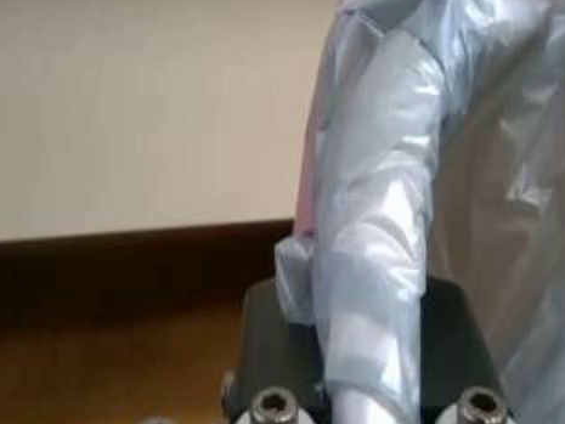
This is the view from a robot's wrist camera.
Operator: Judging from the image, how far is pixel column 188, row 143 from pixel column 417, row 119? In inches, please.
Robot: 9.5
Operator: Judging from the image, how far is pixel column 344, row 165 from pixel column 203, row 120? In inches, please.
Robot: 9.1
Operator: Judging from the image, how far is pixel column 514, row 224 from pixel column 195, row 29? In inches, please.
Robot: 8.3
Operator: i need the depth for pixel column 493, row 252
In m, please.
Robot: 0.148
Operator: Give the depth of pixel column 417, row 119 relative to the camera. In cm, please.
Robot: 11.4
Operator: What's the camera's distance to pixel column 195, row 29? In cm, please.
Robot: 31.3
